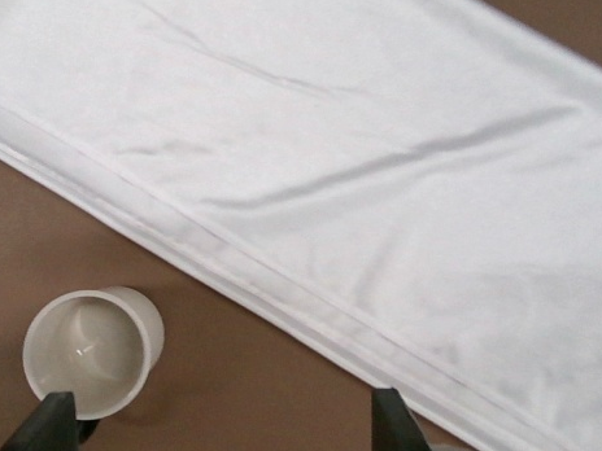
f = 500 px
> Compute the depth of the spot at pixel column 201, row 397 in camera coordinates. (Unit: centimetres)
41.8 cm
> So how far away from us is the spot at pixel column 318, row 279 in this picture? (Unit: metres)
0.421 m
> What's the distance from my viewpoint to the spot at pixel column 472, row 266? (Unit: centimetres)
43.9 cm
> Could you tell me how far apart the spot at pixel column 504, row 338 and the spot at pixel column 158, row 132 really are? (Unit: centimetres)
33.8 cm
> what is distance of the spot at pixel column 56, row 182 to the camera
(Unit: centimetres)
39.8 cm
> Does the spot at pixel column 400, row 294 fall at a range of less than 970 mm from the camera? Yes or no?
yes
